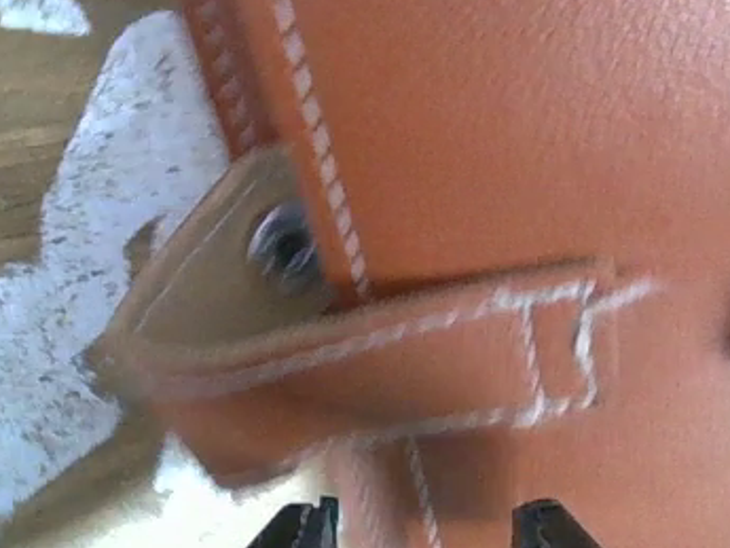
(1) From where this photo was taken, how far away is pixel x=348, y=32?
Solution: 7.1 cm
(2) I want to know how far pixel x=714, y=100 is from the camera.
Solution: 7.2 cm
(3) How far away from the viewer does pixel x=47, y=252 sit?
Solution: 9.7 cm
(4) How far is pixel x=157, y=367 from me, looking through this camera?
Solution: 8.5 cm
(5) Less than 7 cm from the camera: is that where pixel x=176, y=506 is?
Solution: No
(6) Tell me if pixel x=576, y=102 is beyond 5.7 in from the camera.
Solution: No
